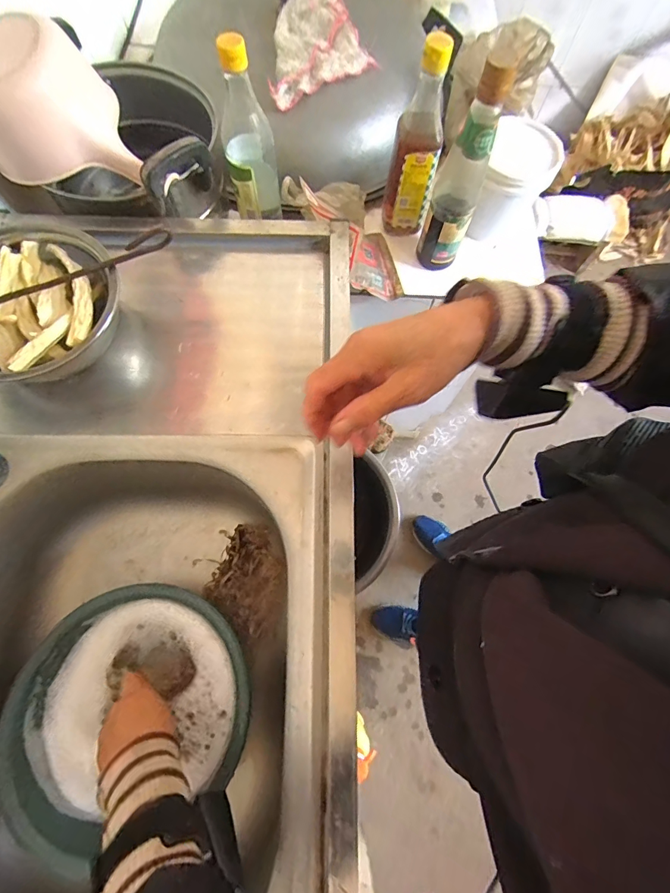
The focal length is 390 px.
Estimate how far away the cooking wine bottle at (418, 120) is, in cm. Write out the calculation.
Opposite edges: (439, 29), (400, 236)
Physical size ≈ 29.3 cm
Apparent size = √((439 - 400)² + (236 - 29)²) = 211 px
Distance from the camera = focal length · physical size / apparent size = 390 · 29.3 / 211 = 54.2 cm
